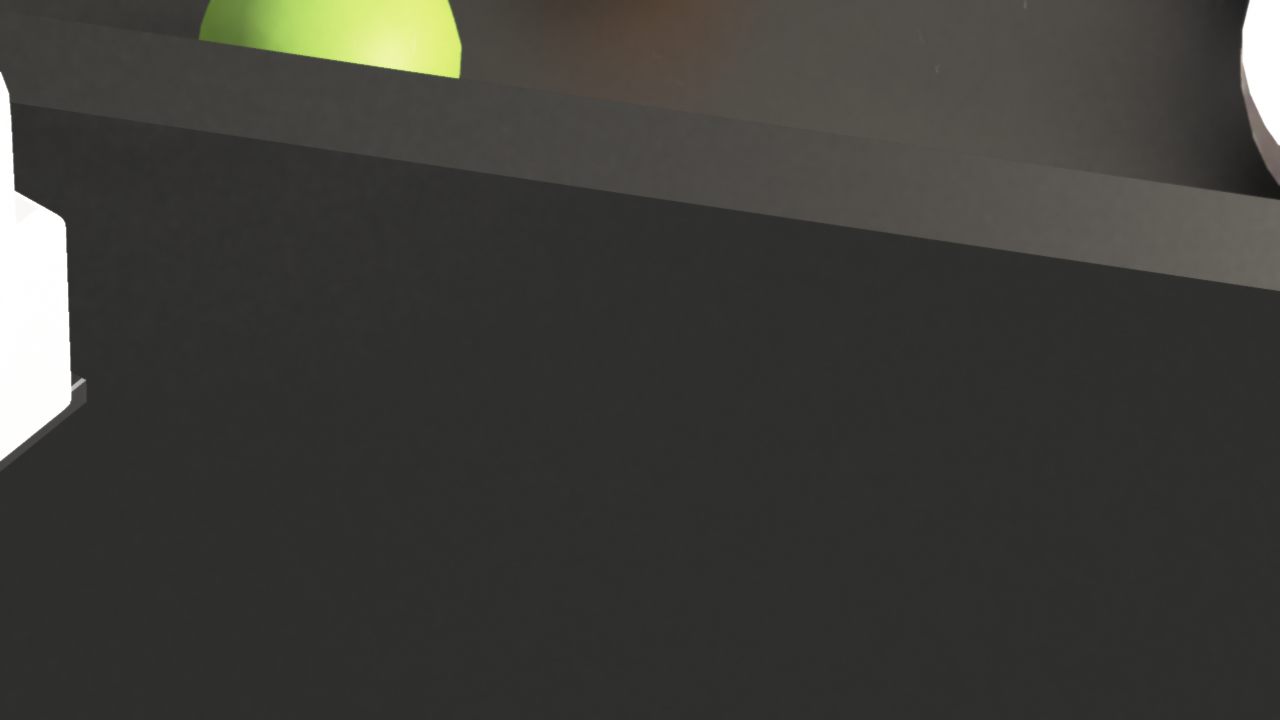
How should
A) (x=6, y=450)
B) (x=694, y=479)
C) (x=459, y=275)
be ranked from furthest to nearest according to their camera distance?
(x=694, y=479) → (x=459, y=275) → (x=6, y=450)

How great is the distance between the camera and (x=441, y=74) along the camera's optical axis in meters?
0.824

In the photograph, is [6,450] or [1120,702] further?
[1120,702]

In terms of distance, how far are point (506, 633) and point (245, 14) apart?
22.2 cm

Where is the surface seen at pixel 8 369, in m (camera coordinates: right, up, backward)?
(-0.099, -0.001, -0.510)

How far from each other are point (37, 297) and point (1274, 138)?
0.415m

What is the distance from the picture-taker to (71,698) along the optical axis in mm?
700

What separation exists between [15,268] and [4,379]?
4.2cm

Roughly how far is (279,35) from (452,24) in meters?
0.048

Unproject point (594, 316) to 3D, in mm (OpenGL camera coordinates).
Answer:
(-8, 8, -572)

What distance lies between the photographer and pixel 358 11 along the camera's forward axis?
0.810m

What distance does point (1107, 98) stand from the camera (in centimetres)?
89.6

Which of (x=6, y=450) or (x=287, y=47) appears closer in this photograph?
(x=6, y=450)

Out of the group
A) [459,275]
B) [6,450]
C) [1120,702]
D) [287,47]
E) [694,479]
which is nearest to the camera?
[6,450]

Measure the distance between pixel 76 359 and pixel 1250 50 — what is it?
0.370m

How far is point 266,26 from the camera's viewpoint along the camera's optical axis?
0.810 meters

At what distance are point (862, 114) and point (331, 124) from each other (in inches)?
14.00

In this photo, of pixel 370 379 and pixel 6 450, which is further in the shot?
pixel 370 379

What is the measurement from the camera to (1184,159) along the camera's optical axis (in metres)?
0.884

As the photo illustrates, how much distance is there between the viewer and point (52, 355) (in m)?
0.520

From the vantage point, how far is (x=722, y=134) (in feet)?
1.818

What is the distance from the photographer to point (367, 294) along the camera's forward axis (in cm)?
57.5

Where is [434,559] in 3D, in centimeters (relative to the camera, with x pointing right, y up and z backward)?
(-4.0, -3.9, -63.9)
